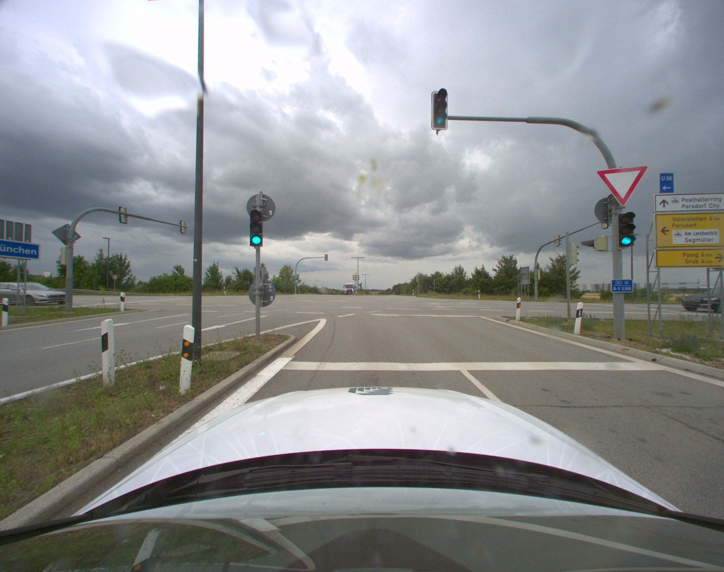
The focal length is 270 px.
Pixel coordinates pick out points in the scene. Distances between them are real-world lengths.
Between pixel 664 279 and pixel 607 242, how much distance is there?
152 cm

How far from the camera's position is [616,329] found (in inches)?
381

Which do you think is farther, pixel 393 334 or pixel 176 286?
pixel 176 286

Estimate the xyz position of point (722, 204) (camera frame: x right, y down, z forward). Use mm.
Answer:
(10954, -2431, 8341)

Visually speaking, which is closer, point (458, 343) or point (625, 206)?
point (458, 343)

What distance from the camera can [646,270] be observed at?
347 inches

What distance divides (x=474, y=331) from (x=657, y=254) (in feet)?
19.9

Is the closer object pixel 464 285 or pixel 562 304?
pixel 562 304

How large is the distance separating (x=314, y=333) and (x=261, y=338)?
1808mm

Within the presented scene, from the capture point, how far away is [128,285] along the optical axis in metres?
39.3

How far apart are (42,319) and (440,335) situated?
16.3 meters

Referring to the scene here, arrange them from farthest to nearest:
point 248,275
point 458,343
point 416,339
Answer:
point 248,275 → point 416,339 → point 458,343

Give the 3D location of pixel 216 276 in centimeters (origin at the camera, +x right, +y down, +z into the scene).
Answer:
(-2449, -134, 4419)

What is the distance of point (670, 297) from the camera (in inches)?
1280

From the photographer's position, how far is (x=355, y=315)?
528 inches

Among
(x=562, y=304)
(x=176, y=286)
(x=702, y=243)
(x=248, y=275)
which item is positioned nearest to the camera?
(x=702, y=243)

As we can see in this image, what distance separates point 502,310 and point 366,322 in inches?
411

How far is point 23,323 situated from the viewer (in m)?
10.7

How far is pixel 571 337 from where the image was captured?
25.4 ft

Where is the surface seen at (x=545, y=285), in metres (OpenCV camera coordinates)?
(24.19, 0.09, 36.68)

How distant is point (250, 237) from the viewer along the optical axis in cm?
666

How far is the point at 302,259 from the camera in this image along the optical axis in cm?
4440

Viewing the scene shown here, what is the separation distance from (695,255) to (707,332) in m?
3.43
